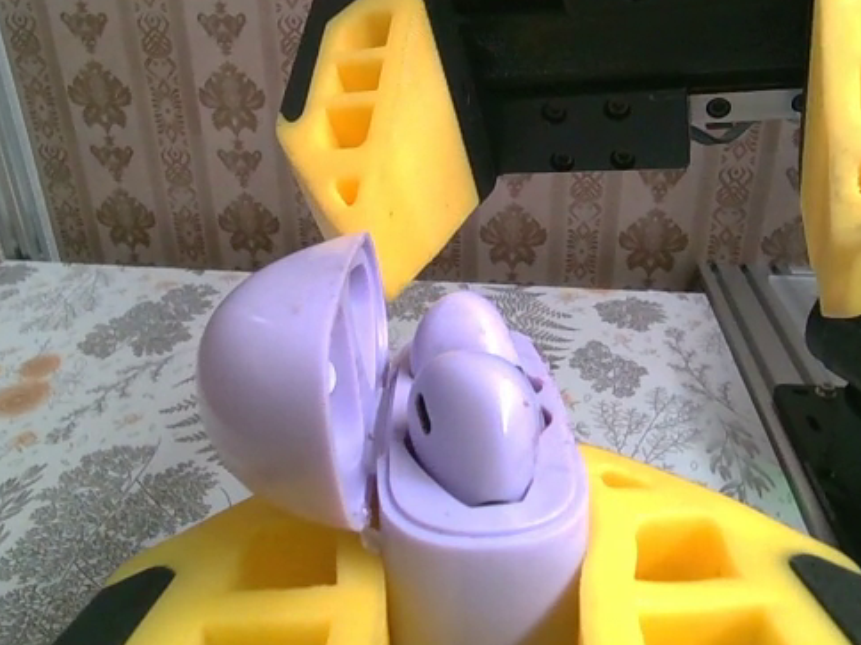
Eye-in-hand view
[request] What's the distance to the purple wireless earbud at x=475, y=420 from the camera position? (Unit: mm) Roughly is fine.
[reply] Approximately 62 mm.
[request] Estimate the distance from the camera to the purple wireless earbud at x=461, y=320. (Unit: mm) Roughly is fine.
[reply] Around 75 mm.
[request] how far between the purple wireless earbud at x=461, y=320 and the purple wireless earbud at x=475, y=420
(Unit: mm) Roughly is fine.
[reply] My estimate is 15 mm.
